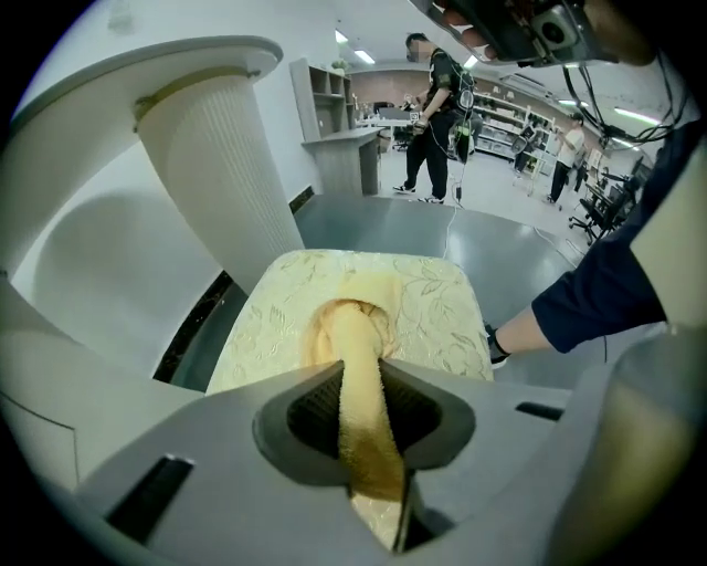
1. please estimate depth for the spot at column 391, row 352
about 0.12 meters
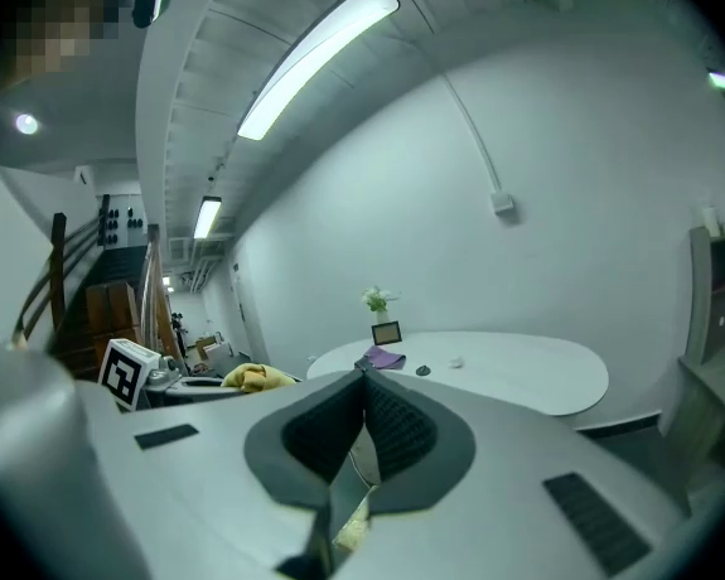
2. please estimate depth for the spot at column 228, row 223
about 2.79 meters
